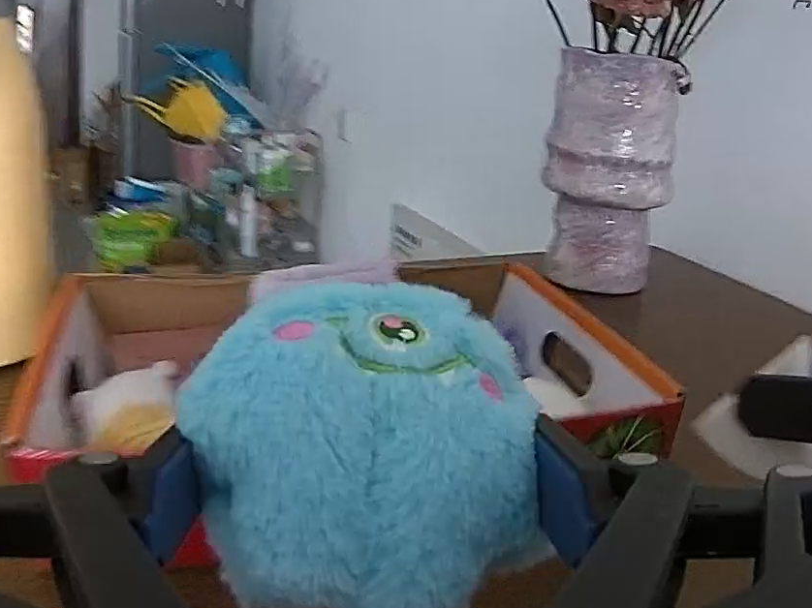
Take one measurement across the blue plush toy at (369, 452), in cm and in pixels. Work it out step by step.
True size ≈ 6.0 cm
Endpoints: (197, 459), (533, 447)
Apparent size = √((533 - 197)² + (459 - 447)²) = 336 px
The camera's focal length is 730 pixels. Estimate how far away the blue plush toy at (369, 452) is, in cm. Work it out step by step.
Distance from the camera = focal length · true size / apparent size = 730 · 6.0 / 336 = 13.0 cm
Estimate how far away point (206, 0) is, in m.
2.869
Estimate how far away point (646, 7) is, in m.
0.494
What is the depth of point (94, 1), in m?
4.129
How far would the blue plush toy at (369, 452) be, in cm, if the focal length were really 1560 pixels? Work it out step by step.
Distance from the camera = focal length · true size / apparent size = 1560 · 6.0 / 336 = 27.9 cm
